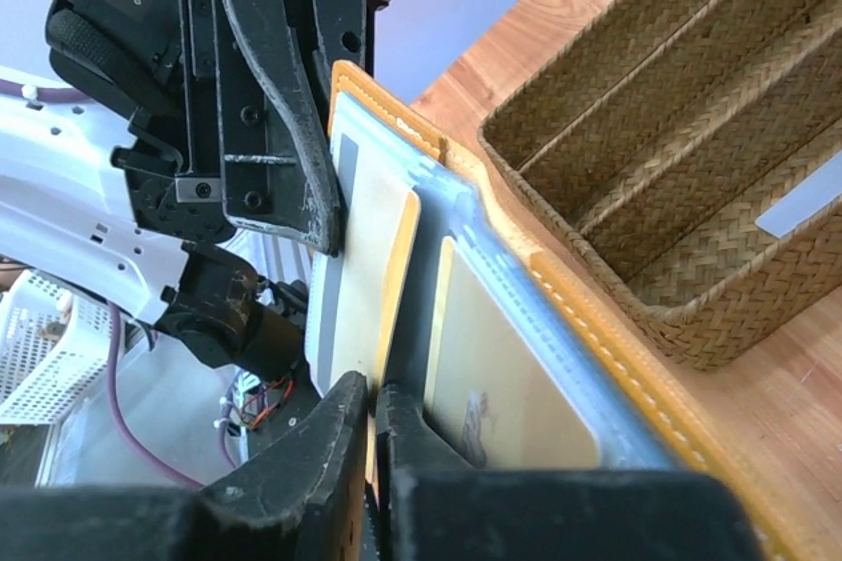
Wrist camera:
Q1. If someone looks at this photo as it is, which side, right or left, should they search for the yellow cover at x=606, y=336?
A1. right

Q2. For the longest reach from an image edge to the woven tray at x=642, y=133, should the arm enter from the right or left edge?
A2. left

